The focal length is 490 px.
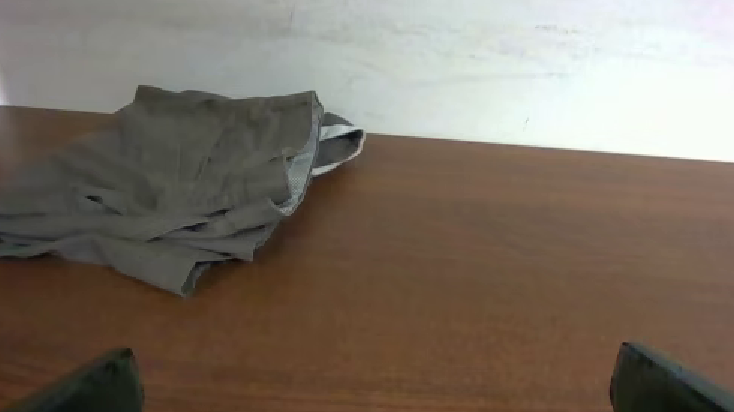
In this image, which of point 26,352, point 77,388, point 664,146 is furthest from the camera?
point 664,146

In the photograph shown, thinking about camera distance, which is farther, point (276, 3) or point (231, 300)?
point (276, 3)

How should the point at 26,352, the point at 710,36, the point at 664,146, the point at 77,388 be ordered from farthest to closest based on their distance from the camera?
the point at 664,146 > the point at 710,36 > the point at 26,352 > the point at 77,388

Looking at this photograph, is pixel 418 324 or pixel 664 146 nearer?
pixel 418 324

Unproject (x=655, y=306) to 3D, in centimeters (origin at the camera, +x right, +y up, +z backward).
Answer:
(22.2, -7.7, -36.7)

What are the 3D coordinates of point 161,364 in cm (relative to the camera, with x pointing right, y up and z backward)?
(-12.7, -9.8, -30.4)

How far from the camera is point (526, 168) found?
561 mm

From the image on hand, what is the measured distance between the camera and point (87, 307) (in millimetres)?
342

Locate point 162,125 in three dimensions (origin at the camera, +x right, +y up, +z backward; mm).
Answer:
(-214, 85, -513)

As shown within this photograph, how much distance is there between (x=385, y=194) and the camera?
495mm

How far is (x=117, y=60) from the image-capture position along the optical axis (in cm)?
61.2

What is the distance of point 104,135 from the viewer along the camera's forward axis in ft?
1.611

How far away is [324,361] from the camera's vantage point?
311 millimetres

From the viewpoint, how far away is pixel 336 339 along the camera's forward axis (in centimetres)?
32.7

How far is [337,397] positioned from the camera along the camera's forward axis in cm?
28.8

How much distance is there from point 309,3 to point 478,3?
192mm

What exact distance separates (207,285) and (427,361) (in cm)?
17.2

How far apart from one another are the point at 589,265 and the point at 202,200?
32.5 cm

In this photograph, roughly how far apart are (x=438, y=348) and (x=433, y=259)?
97 millimetres

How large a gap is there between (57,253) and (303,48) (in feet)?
1.126

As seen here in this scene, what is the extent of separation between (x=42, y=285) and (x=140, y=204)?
0.286 ft

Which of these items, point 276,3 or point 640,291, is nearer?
point 640,291

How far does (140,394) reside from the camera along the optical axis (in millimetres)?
98
